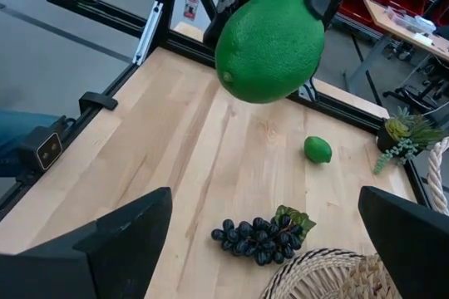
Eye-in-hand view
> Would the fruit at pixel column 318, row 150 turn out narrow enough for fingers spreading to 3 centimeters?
No.
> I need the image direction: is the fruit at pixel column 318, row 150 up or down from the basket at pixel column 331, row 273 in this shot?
Up.
